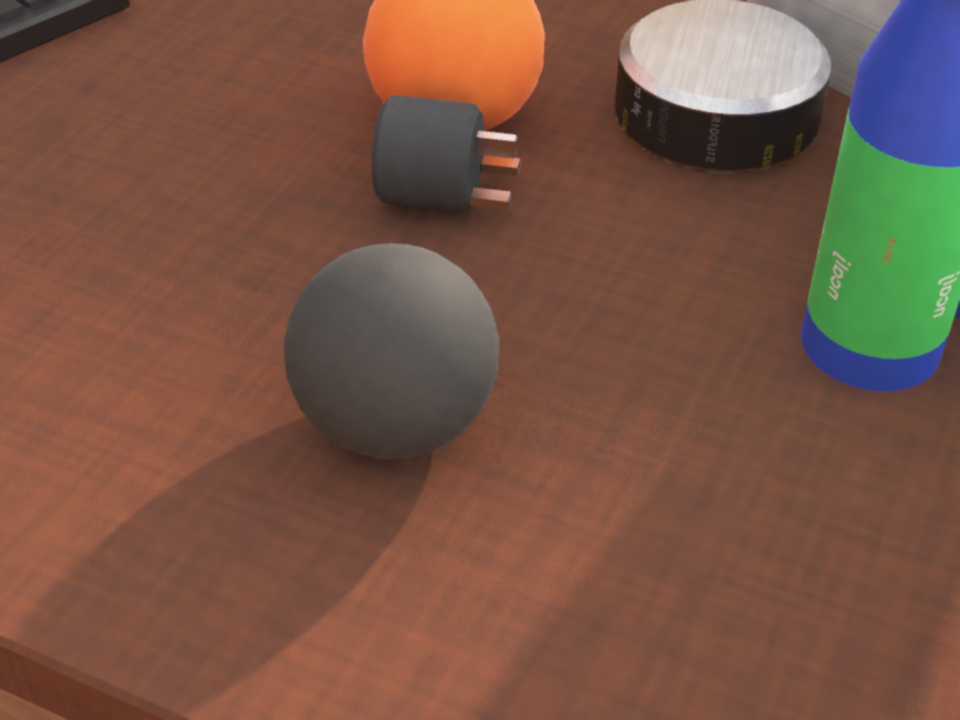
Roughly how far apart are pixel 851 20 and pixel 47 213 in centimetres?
33.4

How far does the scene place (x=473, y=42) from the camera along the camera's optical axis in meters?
0.538

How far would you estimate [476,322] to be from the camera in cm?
42.2

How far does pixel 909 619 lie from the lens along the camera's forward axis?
0.408m

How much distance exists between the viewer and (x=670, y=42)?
0.573 metres

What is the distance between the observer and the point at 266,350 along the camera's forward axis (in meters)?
0.490

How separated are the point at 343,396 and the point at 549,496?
7.5 centimetres

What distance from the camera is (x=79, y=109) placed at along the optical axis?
0.598 m

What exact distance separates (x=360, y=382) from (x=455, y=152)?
0.456ft

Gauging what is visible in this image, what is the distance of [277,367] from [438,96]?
133mm

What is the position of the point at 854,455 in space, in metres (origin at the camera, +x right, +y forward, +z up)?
(0.120, 0.455, -0.031)

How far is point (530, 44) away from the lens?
0.552 m

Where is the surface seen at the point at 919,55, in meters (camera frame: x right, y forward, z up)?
(0.124, 0.400, 0.086)

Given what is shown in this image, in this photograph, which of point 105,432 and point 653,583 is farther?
point 105,432

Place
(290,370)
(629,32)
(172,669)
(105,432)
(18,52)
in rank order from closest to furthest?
(172,669)
(290,370)
(105,432)
(629,32)
(18,52)

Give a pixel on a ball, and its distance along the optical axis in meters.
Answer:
[391,351], 0.407 meters

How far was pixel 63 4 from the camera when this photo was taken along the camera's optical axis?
63.5 centimetres

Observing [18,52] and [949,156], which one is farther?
[18,52]
